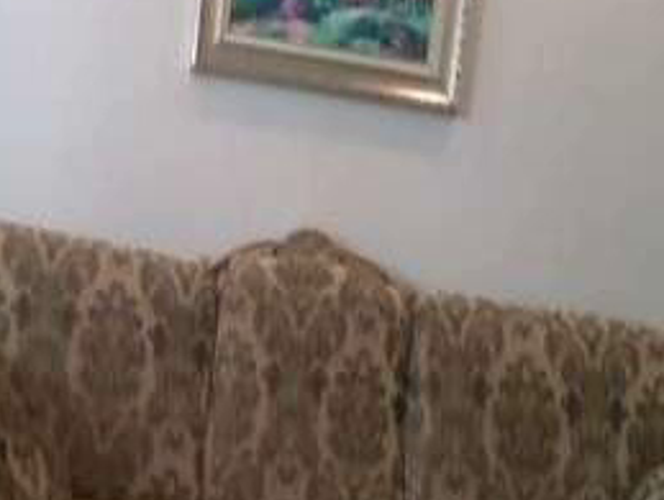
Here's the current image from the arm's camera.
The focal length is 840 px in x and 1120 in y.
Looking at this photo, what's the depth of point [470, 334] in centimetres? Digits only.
225

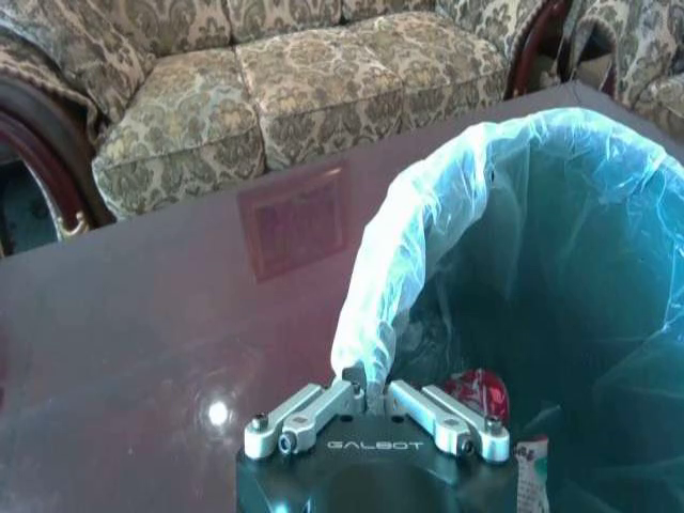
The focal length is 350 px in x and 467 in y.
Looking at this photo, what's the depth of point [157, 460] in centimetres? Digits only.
46

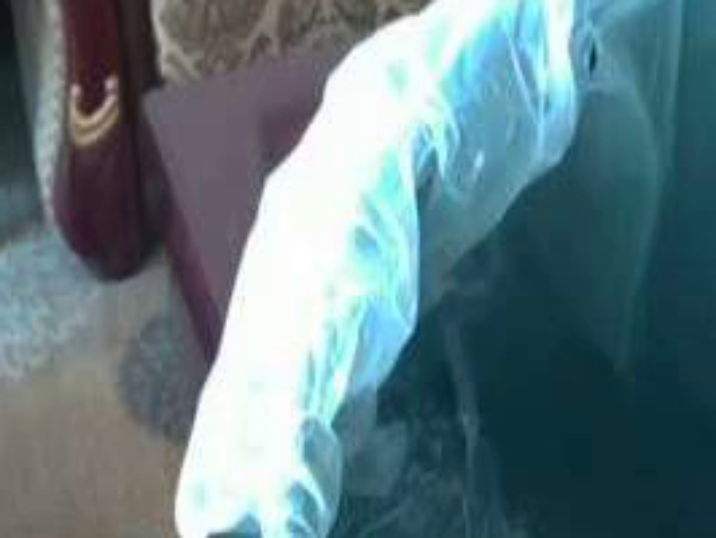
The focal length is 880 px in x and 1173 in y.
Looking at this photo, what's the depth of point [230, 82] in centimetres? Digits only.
98

